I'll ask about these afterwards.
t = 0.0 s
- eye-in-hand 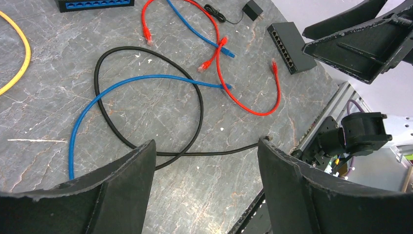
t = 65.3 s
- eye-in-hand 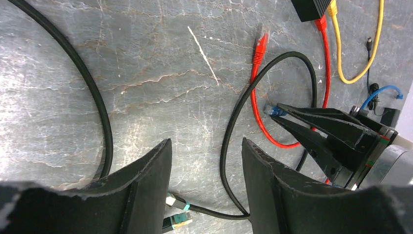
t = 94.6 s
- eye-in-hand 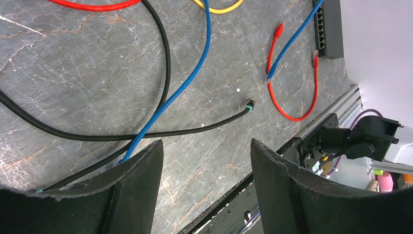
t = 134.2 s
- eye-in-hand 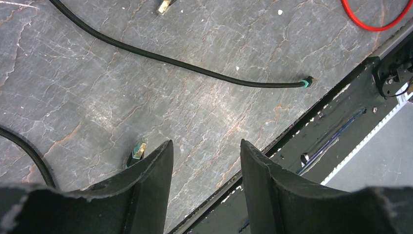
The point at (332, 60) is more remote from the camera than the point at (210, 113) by 5.3cm.
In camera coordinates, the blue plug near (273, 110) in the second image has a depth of 29.2cm.
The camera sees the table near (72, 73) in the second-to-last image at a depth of 23.5cm.
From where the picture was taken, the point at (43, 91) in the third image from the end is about 15.5cm away.
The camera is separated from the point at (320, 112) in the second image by 27.5cm.
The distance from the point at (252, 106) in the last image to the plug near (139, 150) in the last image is 16.1cm.
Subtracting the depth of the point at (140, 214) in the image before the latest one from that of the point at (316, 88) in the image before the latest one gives 43.5cm.
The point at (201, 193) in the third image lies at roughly 33.0cm from the camera.
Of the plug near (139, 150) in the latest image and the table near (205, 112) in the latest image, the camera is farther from the table.
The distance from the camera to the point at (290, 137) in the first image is 52.6cm.
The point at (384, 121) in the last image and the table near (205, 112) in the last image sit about 36.3cm from each other.
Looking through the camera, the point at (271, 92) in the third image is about 42.6cm away.
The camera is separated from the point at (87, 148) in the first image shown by 33.6cm.
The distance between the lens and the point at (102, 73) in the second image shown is 17.4cm.
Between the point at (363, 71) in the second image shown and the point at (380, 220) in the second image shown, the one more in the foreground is the point at (380, 220) in the second image shown.
